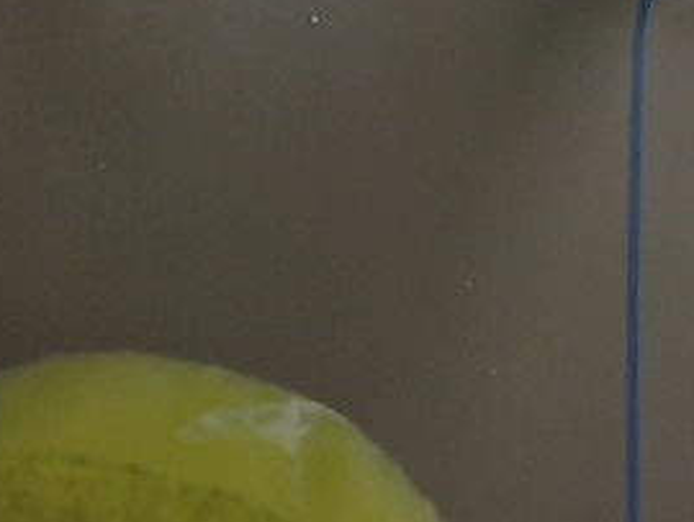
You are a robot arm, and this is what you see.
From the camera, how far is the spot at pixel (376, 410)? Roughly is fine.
20 in.
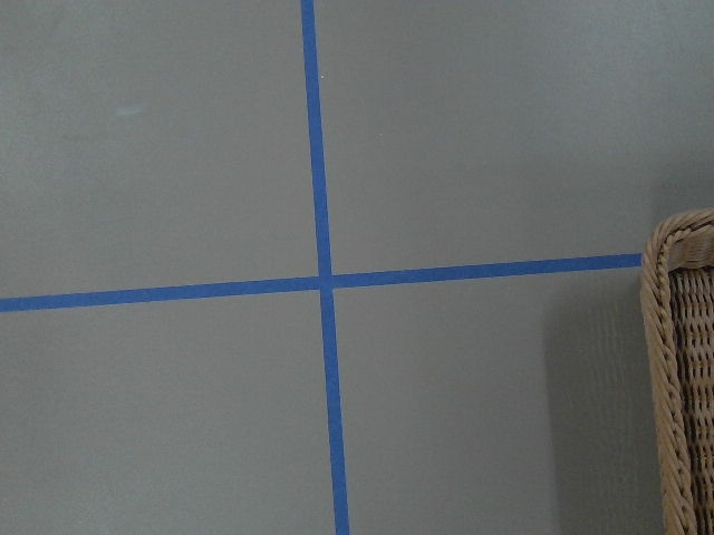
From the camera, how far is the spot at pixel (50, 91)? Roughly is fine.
16 in.
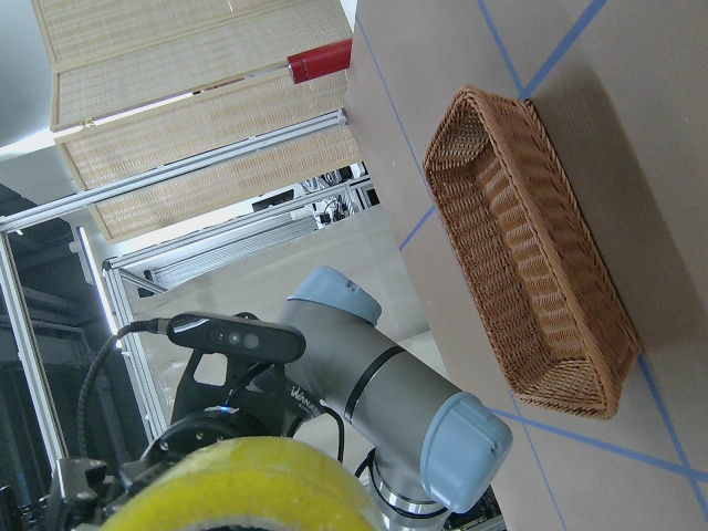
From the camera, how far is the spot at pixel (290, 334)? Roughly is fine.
13 in.
